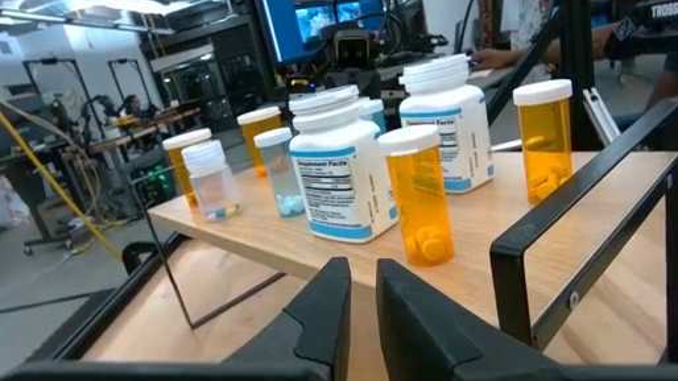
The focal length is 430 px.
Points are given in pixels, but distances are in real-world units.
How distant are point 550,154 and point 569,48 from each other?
57.0 centimetres

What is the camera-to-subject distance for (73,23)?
4393 mm

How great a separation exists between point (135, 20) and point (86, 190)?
6.463ft

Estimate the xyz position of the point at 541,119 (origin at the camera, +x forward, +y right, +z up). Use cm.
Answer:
(22.4, 10.3, 3.6)

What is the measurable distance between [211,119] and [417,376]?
528.8 centimetres

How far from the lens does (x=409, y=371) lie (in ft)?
0.259

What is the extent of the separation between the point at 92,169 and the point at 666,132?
204.62 inches

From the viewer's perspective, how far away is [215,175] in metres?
0.341

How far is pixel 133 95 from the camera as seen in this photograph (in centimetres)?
483.9

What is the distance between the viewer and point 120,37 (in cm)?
472.6

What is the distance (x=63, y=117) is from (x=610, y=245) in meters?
5.055

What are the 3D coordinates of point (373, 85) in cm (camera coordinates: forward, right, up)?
(56.1, 4.4, 13.6)

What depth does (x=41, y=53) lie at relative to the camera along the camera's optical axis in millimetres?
4362

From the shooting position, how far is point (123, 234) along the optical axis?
4116mm

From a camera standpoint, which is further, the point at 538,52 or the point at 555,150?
the point at 538,52

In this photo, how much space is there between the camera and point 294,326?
69 millimetres

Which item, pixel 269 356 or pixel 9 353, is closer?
pixel 269 356

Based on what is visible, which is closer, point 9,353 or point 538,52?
point 538,52

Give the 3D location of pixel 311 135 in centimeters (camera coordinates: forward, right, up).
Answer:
(23.6, -1.5, 3.0)

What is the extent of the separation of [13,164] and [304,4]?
416.6 centimetres

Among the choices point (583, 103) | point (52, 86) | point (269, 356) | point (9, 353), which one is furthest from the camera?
point (52, 86)

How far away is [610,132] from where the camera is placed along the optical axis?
0.666 meters

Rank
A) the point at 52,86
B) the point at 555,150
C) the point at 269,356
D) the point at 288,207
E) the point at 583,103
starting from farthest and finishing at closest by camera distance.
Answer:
the point at 52,86 → the point at 583,103 → the point at 288,207 → the point at 555,150 → the point at 269,356
